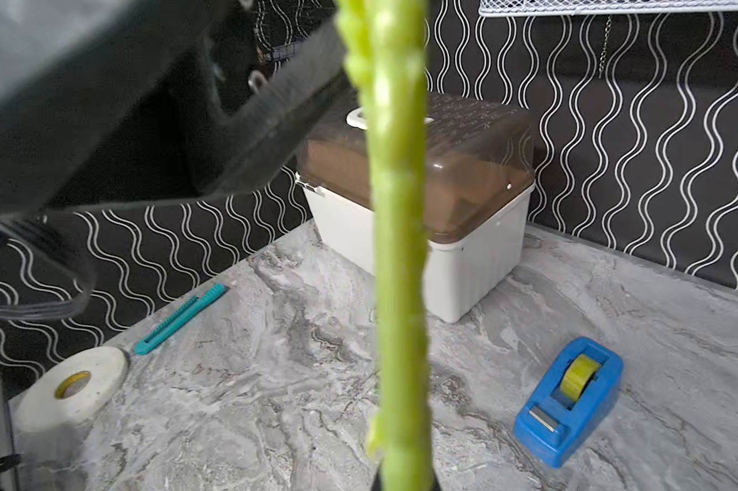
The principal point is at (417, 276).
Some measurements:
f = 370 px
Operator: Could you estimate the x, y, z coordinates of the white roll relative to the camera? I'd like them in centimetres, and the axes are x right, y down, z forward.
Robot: (-46.2, 15.9, 50.4)
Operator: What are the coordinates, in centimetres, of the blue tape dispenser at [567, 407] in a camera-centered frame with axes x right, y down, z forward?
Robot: (15.6, 12.4, 35.6)
